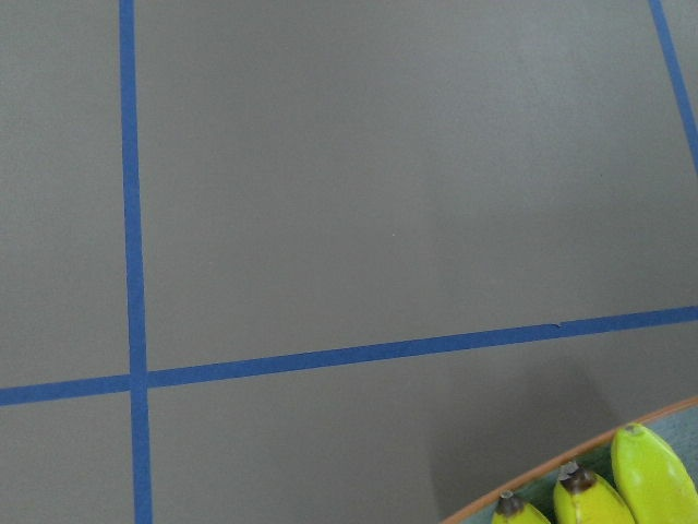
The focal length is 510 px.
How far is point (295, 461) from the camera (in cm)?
30.6
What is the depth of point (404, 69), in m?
0.37
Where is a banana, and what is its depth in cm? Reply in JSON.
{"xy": [652, 480], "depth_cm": 24.5}
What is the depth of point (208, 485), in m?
0.30
